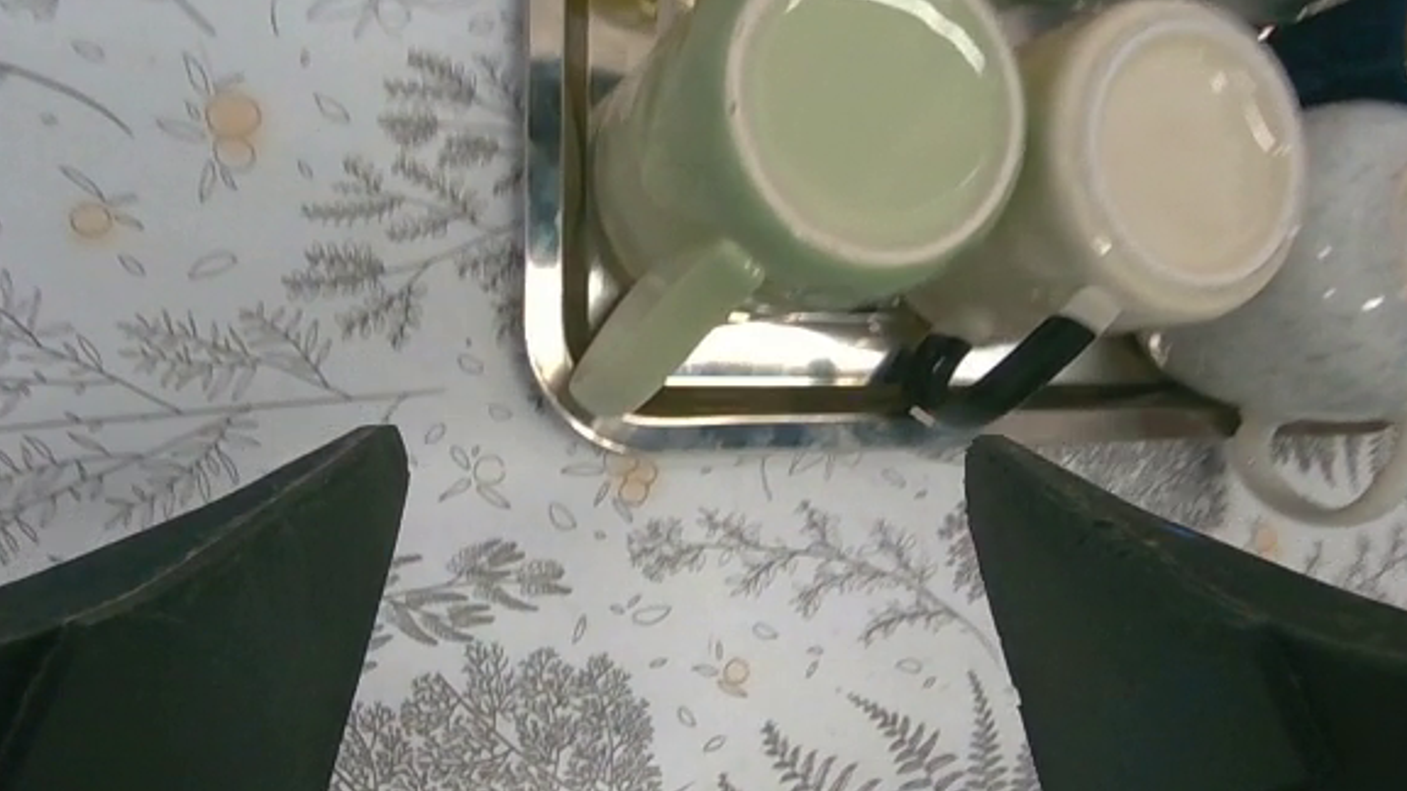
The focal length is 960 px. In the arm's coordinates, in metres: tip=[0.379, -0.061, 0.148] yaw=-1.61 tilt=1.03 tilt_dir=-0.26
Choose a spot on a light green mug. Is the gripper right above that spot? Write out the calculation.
Light green mug: pixel (870, 118)
Where the gripper would land: (530, 445)
Gap right in the image ≈ 0.052 m
Gap up in the image ≈ 0.070 m
Image right, in the arm's axes = (cos(yaw), sin(yaw)) = (cos(-1.61), sin(-1.61)) = (-0.039, -0.999)
Image up, in the arm's axes = (-sin(yaw), cos(yaw)) = (0.999, -0.039)
Move = gap right × image right + gap up × image up = 0.052 × (-0.039, -0.999) + 0.070 × (0.999, -0.039) = (0.068, -0.055) m
Goal = tip + move = (0.379, -0.061) + (0.068, -0.055) = (0.447, -0.116) m
Distance to move = √(0.068² + (-0.055)²) = 0.087 m
Lined up (within 0.02 m)? 0.087 ≥ 0.02, so no
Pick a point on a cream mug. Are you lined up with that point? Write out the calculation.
Cream mug: pixel (1171, 157)
Where the gripper would land: (530, 445)
Gap right in the image ≈ 0.138 m
Gap up in the image ≈ 0.071 m
Image right, in the arm's axes = (cos(yaw), sin(yaw)) = (cos(-1.61), sin(-1.61)) = (-0.039, -0.999)
Image up, in the arm's axes = (-sin(yaw), cos(yaw)) = (0.999, -0.039)
Move = gap right × image right + gap up × image up = 0.138 × (-0.039, -0.999) + 0.071 × (0.999, -0.039) = (0.066, -0.141) m
Goal = tip + move = (0.379, -0.061) + (0.066, -0.141) = (0.445, -0.202) m
Distance to move = √(0.066² + (-0.141)²) = 0.156 m
Lined up (within 0.02 m)? 0.156 ≥ 0.02, so no
